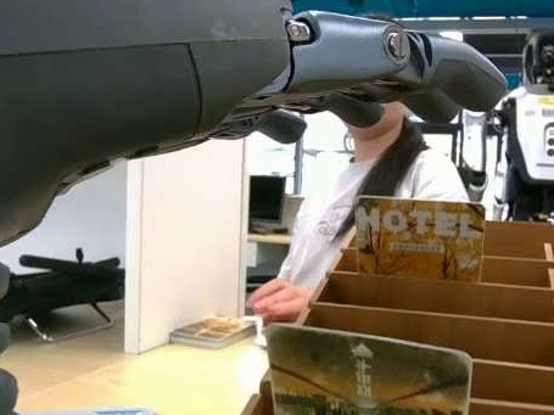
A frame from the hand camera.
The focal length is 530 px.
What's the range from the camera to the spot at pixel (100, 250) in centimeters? 64.4 cm
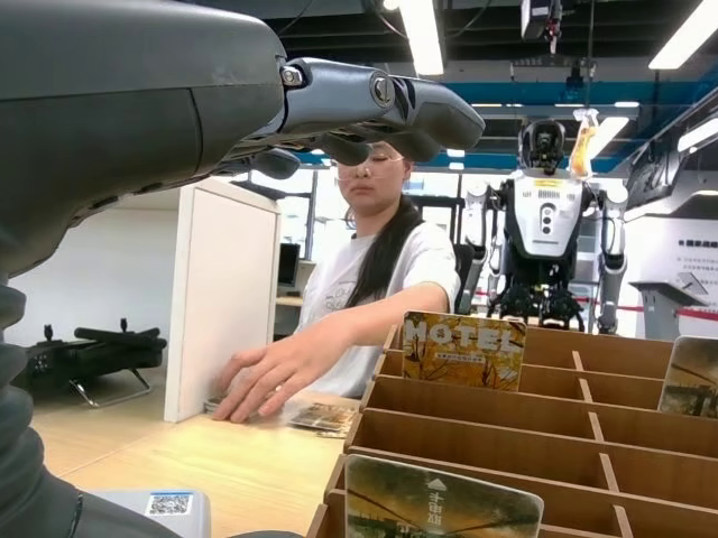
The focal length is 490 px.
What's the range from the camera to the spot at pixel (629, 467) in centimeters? 18.8 cm
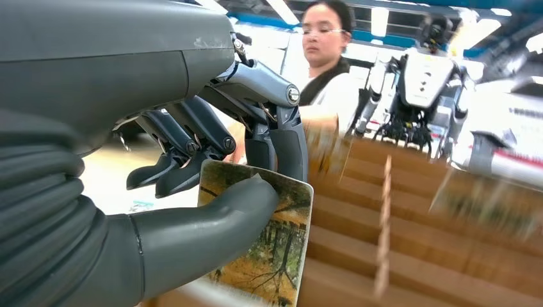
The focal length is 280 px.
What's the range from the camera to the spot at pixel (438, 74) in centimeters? 167.2 cm
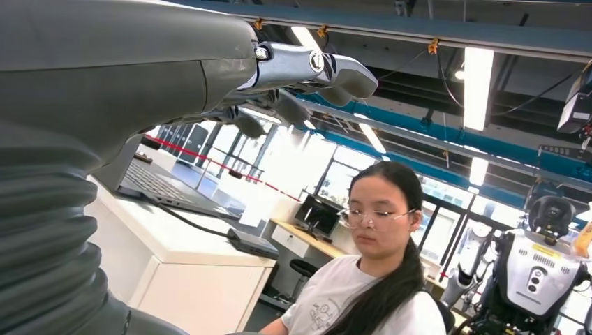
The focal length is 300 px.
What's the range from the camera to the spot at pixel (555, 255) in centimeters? 135.5 cm
